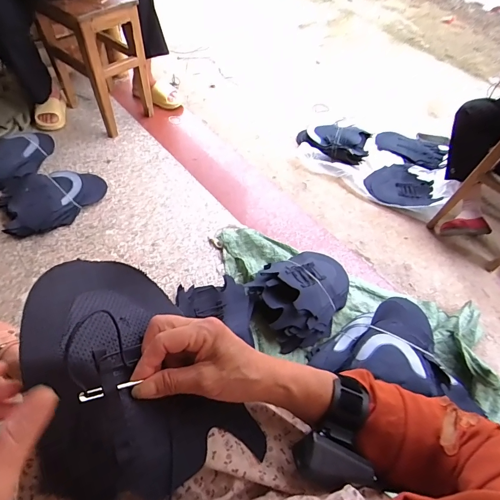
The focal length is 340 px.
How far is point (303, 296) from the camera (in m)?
0.886
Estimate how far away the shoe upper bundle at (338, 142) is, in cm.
149.4
